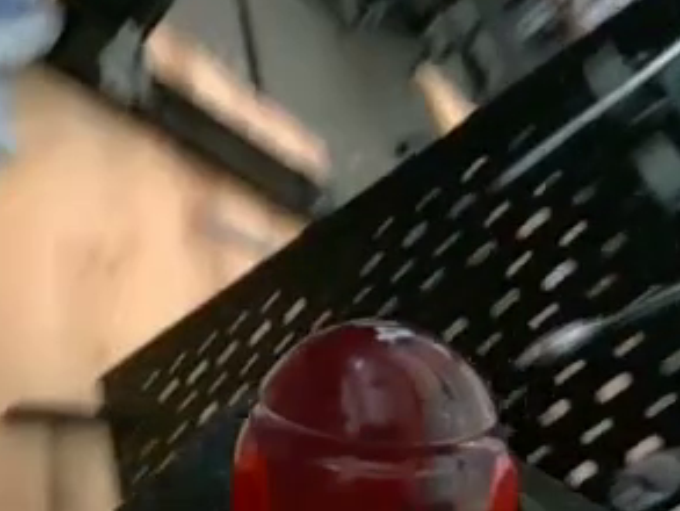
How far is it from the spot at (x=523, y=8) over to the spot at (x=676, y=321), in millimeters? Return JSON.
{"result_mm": 3633}
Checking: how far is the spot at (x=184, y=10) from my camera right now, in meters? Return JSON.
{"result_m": 2.709}
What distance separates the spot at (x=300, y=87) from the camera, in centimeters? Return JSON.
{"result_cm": 313.5}
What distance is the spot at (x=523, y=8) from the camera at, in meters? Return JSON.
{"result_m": 3.642}
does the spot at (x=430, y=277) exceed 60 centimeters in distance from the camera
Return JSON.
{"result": false}
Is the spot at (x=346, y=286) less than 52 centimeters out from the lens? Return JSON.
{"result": true}
